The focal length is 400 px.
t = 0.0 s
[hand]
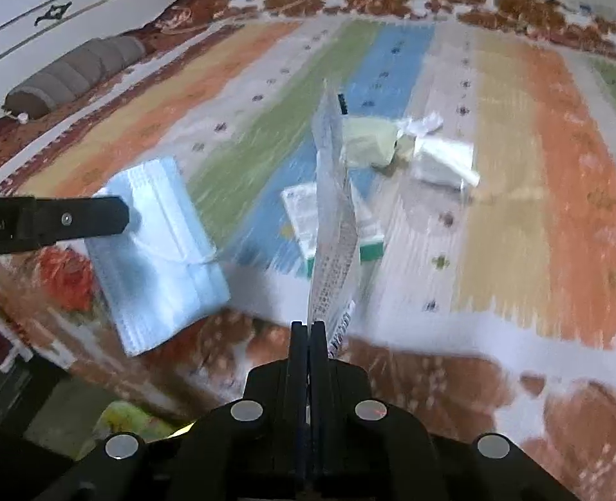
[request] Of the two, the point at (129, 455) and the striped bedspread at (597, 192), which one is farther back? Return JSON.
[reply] {"answer": "striped bedspread at (597, 192)"}
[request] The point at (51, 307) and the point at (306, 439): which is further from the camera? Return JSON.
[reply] {"answer": "point at (51, 307)"}
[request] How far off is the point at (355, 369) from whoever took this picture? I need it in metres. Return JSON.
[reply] {"answer_m": 0.100}
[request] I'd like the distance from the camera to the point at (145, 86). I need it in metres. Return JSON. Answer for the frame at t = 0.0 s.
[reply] {"answer_m": 0.751}
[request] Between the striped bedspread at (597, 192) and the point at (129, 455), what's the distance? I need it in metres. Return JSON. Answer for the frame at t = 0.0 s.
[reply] {"answer_m": 0.509}
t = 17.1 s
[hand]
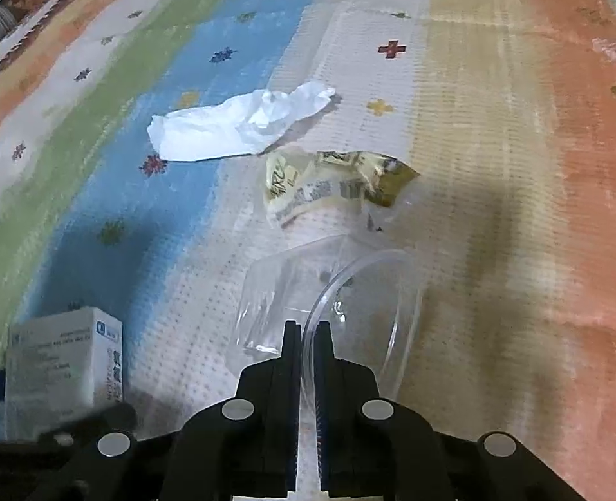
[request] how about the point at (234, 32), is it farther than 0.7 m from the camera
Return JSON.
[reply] {"answer": false}
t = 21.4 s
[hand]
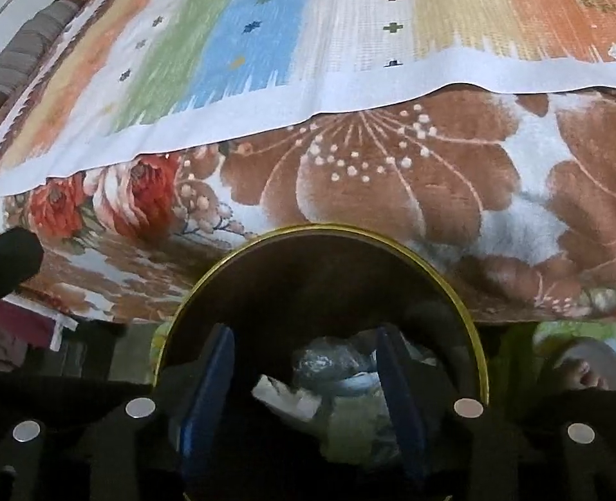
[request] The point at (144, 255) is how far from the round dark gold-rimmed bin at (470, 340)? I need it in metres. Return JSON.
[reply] {"answer_m": 0.329}
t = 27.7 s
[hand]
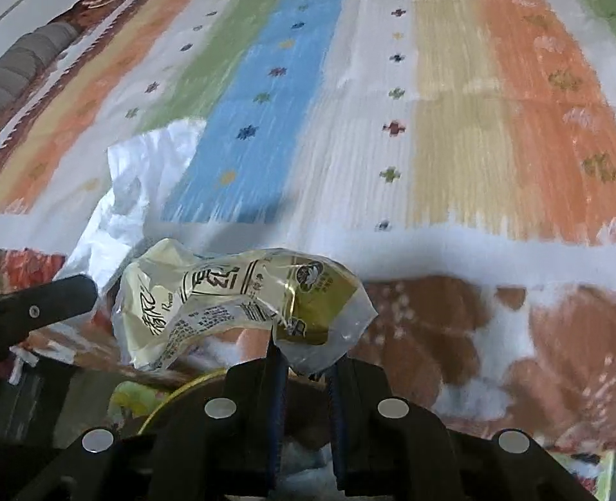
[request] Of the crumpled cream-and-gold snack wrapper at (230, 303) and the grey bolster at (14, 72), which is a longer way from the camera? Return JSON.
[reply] {"answer": "grey bolster"}
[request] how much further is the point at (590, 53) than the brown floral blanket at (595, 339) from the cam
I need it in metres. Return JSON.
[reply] {"answer_m": 0.138}
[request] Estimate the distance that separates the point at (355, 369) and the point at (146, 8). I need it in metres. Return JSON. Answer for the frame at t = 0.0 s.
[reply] {"answer_m": 1.520}
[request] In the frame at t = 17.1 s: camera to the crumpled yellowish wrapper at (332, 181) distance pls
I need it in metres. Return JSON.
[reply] {"answer_m": 0.181}
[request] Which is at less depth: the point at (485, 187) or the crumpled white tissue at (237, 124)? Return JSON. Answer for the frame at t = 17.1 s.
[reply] {"answer": "point at (485, 187)"}
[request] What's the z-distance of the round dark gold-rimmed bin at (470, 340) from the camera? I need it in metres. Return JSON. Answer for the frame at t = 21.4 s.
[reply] {"answer_m": 0.217}
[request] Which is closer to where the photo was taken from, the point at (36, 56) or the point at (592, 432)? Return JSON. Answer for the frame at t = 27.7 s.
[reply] {"answer": "point at (592, 432)"}
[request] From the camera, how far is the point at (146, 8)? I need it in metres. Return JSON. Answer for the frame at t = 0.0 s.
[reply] {"answer_m": 1.157}
